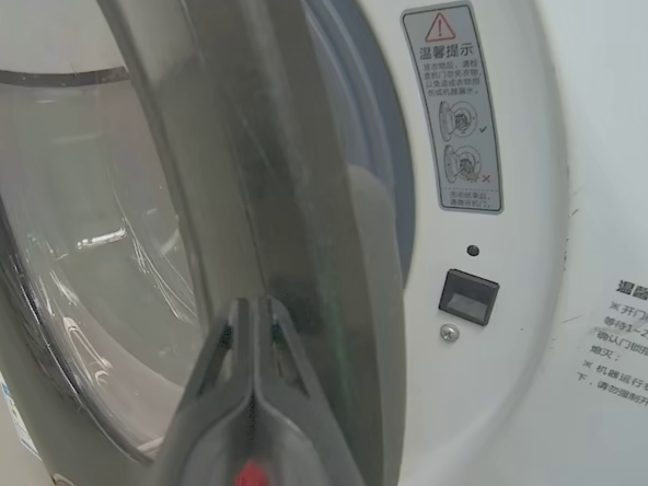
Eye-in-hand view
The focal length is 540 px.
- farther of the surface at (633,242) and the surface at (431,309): the surface at (431,309)
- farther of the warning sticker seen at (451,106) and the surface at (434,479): the surface at (434,479)
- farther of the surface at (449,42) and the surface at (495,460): the surface at (495,460)
